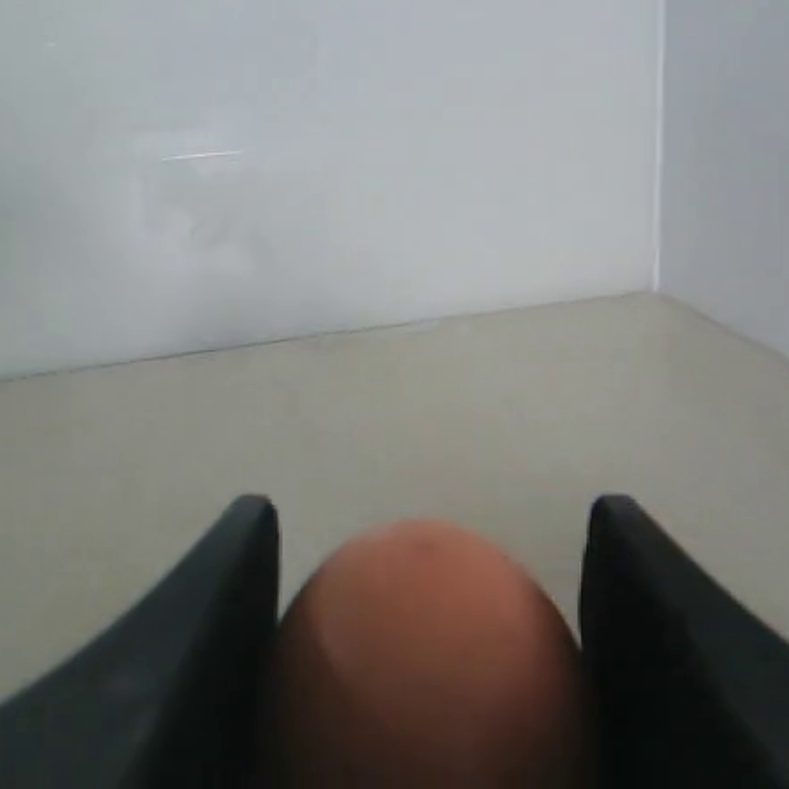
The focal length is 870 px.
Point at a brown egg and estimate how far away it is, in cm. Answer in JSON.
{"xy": [429, 665], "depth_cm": 9.1}
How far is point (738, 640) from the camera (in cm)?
8.1
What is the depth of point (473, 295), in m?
0.81
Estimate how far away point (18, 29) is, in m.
0.65
